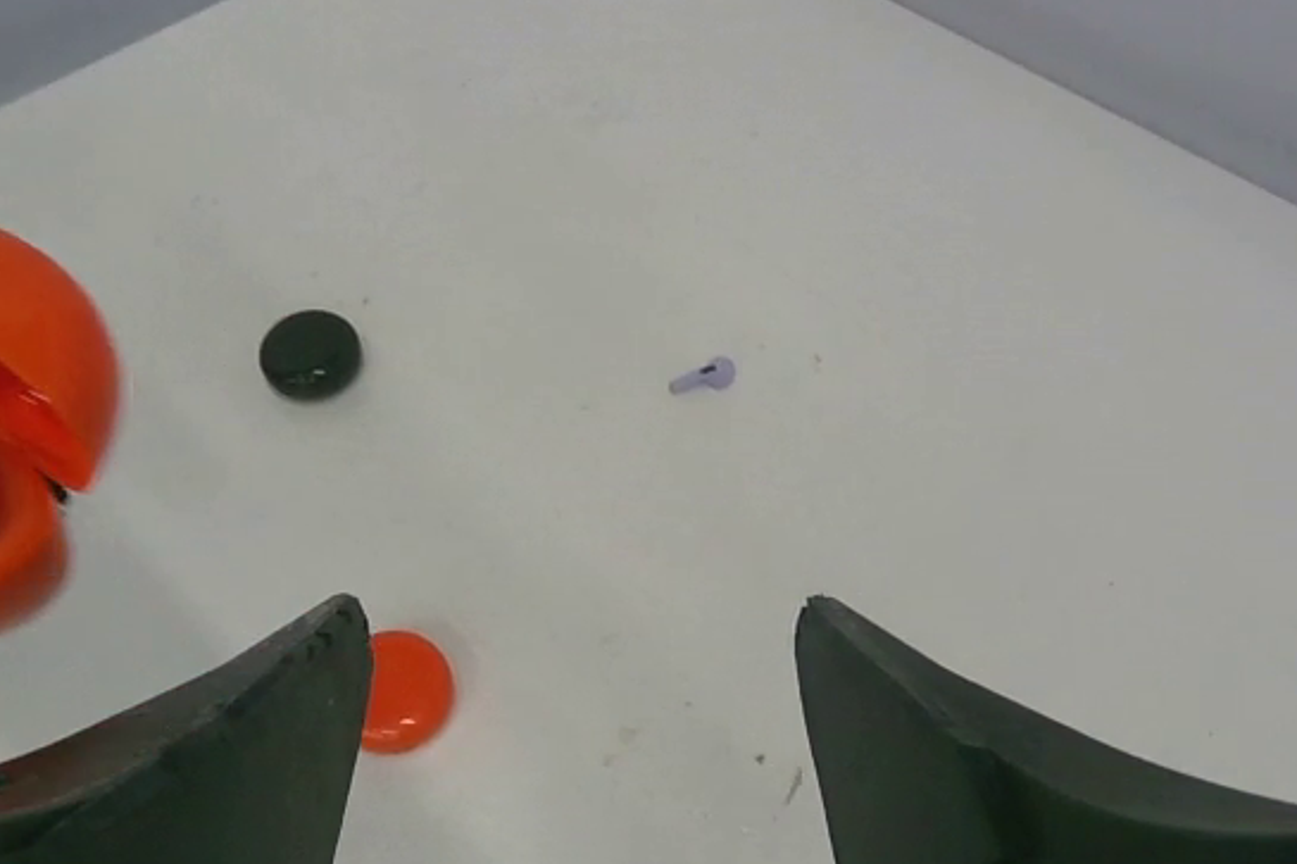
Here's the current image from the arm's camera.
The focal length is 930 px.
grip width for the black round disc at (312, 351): 4.7 centimetres
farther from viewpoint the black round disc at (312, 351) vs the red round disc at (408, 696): the black round disc
